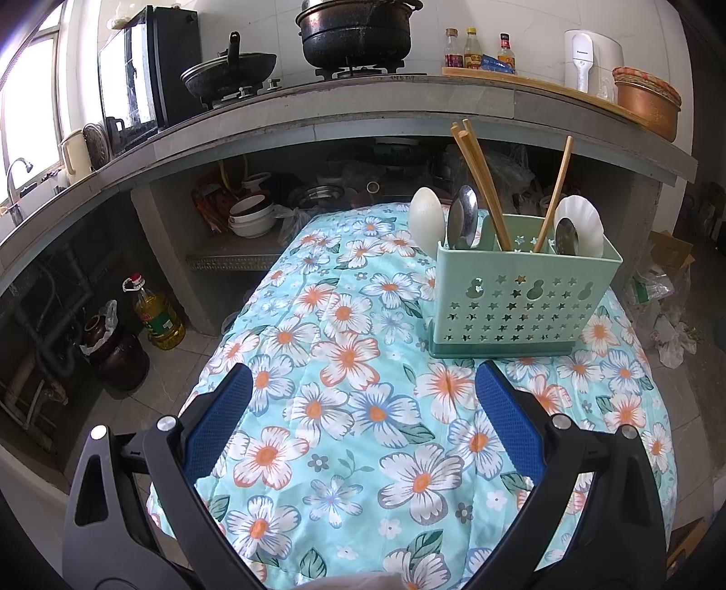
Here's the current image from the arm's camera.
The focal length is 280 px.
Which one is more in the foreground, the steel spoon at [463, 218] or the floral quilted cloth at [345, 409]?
steel spoon
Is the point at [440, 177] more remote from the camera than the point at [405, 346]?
yes
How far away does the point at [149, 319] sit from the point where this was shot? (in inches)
34.1
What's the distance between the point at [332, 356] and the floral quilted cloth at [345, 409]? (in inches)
2.4
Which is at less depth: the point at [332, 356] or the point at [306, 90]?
point at [332, 356]
